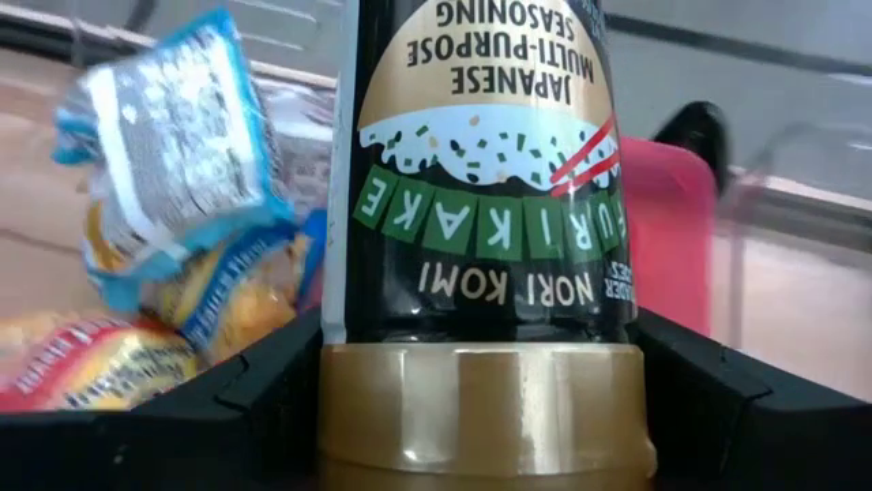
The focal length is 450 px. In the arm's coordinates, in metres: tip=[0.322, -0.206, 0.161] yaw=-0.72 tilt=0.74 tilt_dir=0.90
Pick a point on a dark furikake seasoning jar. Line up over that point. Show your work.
Dark furikake seasoning jar: at (485, 177)
Spot straight below the gripper: (477, 322)
Gap right in the image ≈ 0.000 m
Gap up in the image ≈ 0.014 m
Image right, in the arm's axes = (cos(yaw), sin(yaw)) = (cos(-0.72), sin(-0.72)) = (0.752, -0.659)
Image up, in the arm's axes = (-sin(yaw), cos(yaw)) = (0.659, 0.752)
Move = gap right × image right + gap up × image up = 0.000 × (0.752, -0.659) + 0.014 × (0.659, 0.752) = (0.009, 0.011) m
Goal = tip + move = (0.322, -0.206) + (0.009, 0.011) = (0.331, -0.195) m
Length of the move = √(0.009² + 0.011²) = 0.014 m
Lined up before moving (within 0.02 m)? 0.014 < 0.02, so yes
